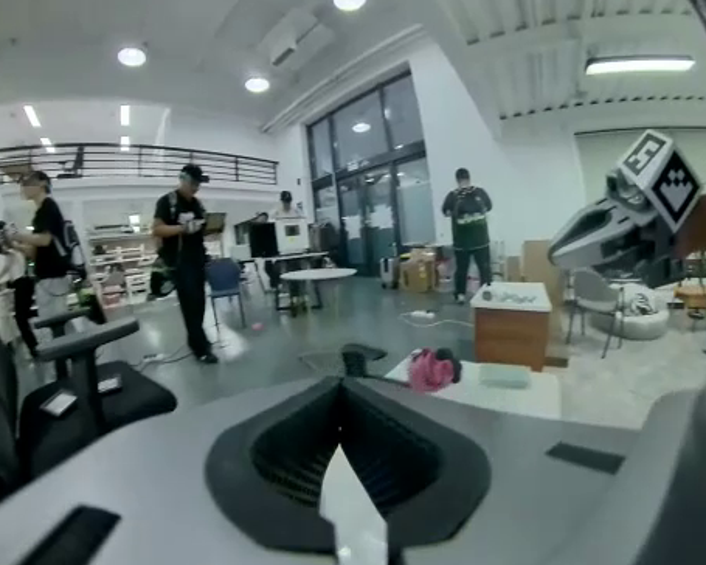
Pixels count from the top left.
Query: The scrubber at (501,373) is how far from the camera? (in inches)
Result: 21.8
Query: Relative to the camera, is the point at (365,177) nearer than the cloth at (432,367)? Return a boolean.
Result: false
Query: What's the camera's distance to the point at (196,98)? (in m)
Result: 4.133
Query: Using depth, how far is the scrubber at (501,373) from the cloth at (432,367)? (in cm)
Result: 21.2
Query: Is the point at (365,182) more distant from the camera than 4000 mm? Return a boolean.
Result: true
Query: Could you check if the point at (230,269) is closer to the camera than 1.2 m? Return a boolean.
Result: false
